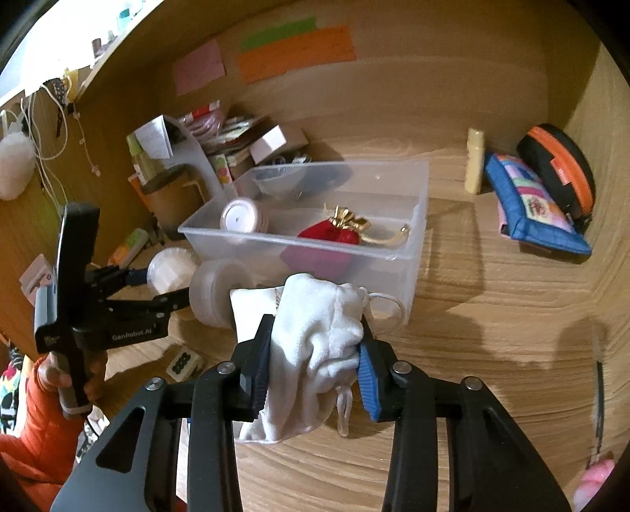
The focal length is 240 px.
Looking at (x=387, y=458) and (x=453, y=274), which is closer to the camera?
(x=387, y=458)

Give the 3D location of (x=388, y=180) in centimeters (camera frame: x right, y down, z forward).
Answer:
(9.0, -9.5, 26.4)

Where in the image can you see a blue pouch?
[531,205]

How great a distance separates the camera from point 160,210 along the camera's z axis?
34.5 cm

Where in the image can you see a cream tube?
(474,160)

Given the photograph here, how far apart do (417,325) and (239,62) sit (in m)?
0.482

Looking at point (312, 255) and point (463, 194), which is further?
point (463, 194)

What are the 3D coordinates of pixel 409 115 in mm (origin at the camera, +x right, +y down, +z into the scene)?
(151, -224, 302)

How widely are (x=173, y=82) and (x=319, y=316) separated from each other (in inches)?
22.89

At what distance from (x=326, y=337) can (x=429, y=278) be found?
0.533 ft

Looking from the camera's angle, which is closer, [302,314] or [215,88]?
[302,314]

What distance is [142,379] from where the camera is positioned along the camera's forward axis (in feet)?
0.624

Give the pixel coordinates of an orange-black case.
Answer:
(559, 169)

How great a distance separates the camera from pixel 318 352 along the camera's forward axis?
9.4 cm

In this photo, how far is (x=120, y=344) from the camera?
0.132 metres

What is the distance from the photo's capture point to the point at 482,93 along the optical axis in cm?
22.3

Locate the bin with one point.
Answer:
[398,252]

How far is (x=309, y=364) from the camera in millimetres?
93

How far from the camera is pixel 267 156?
0.359m

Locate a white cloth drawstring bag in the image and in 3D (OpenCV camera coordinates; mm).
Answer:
(315, 339), at (2, 32, 97)

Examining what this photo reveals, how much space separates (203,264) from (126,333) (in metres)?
0.094

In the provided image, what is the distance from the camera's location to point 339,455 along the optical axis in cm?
12.3
